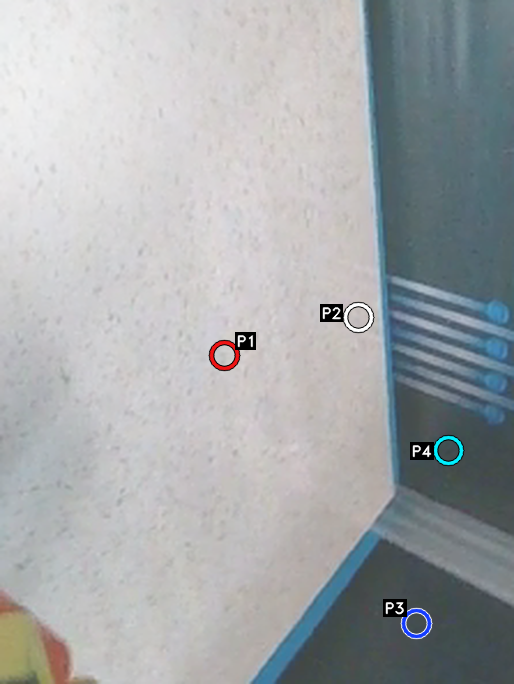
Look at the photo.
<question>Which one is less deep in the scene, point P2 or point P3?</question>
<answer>point P2</answer>
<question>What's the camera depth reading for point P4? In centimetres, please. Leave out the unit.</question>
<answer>81.5</answer>
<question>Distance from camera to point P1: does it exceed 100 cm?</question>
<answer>no</answer>
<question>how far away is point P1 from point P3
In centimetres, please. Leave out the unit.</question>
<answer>39.7</answer>
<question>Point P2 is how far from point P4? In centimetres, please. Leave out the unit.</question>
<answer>19.9</answer>
